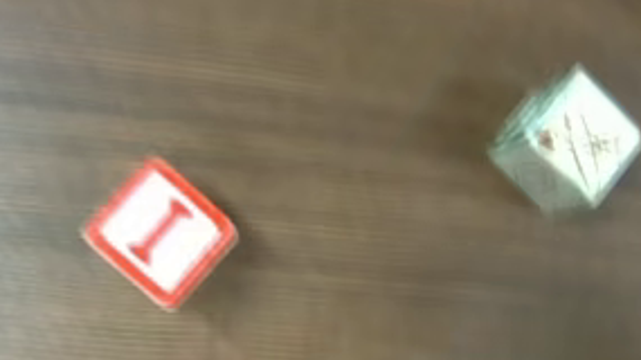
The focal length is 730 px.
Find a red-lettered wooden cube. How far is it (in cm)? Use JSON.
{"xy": [160, 232], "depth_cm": 20.1}
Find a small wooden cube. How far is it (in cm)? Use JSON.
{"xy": [572, 140], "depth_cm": 22.5}
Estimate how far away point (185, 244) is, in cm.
20.3
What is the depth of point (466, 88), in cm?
24.9
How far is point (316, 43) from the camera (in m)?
0.238
